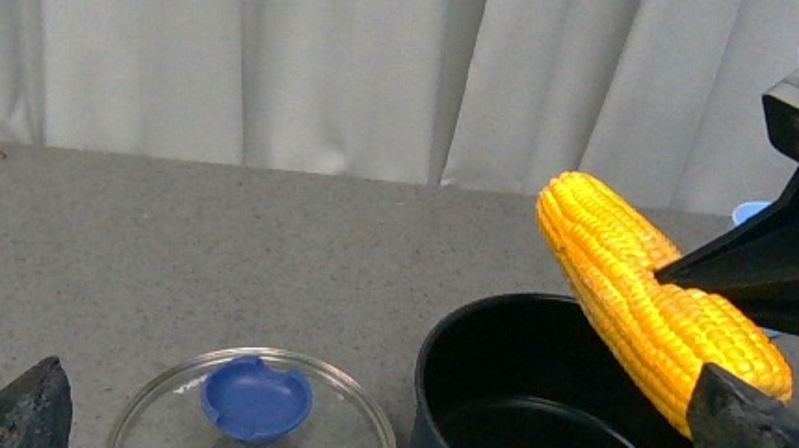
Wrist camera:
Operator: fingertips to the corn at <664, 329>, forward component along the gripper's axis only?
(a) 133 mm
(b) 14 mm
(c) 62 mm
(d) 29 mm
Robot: (a) 133 mm
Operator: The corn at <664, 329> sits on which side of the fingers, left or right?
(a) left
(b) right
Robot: (b) right
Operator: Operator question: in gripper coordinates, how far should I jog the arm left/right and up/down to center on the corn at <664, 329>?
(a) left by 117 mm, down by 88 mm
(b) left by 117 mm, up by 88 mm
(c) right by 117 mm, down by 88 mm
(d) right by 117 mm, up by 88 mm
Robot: (c) right by 117 mm, down by 88 mm
